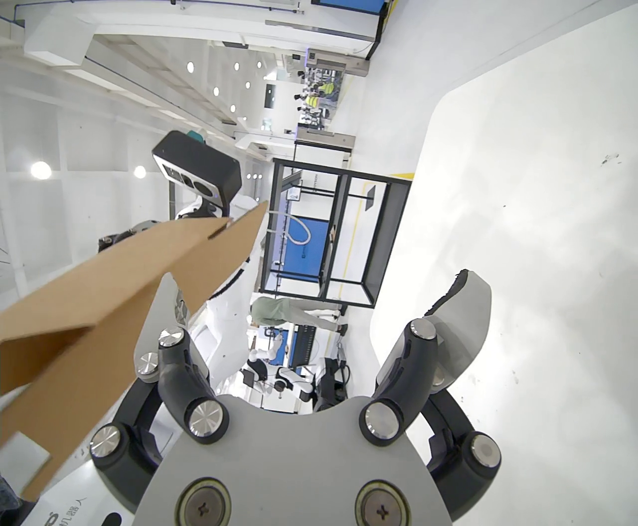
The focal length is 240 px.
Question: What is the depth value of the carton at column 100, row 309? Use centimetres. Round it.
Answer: 13

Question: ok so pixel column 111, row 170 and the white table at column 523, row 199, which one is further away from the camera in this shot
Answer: pixel column 111, row 170

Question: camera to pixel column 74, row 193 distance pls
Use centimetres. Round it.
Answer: 303

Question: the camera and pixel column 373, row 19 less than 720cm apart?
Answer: Yes

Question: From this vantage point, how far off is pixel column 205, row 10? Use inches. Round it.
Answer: 109

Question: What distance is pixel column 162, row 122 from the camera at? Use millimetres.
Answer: 4197

